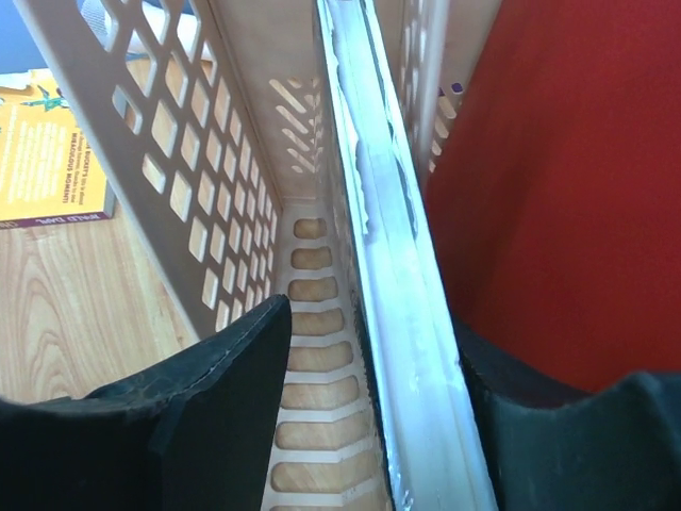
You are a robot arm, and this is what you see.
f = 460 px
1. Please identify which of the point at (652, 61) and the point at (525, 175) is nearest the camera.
the point at (652, 61)
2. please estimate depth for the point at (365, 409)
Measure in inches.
11.5 in
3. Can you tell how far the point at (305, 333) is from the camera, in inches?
12.3 in
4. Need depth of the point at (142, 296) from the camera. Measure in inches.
13.1 in
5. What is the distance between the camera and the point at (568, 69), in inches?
5.1 in
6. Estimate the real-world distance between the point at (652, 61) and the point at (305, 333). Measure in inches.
10.0 in
